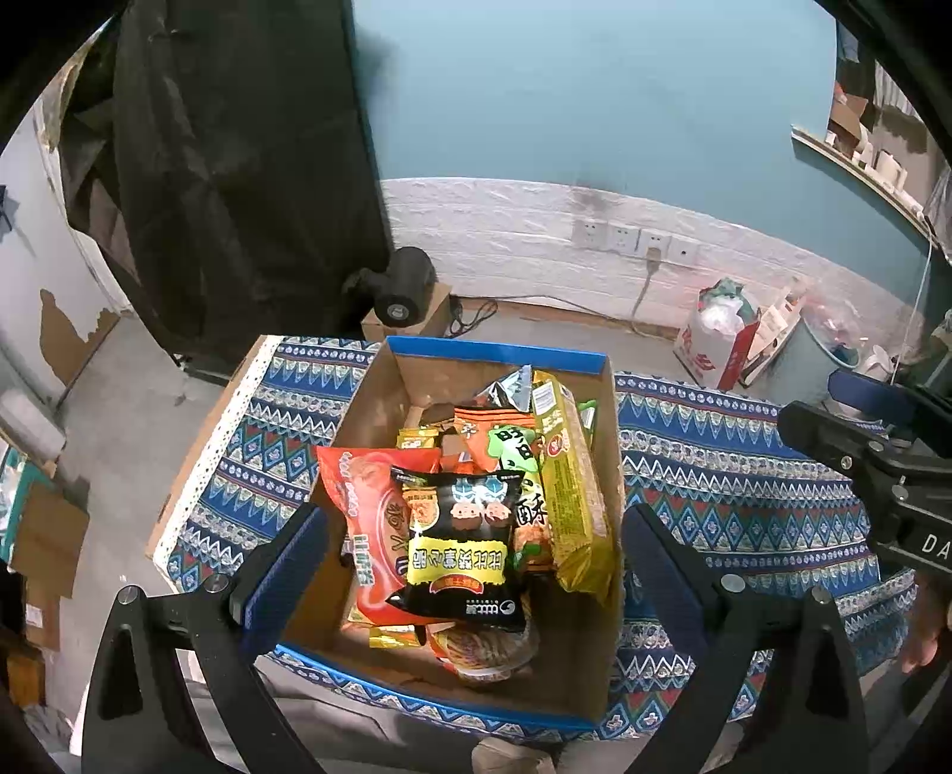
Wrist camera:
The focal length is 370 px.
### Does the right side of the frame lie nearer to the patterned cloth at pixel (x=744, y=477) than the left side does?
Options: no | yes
yes

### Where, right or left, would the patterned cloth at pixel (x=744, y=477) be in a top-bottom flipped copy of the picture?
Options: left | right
right

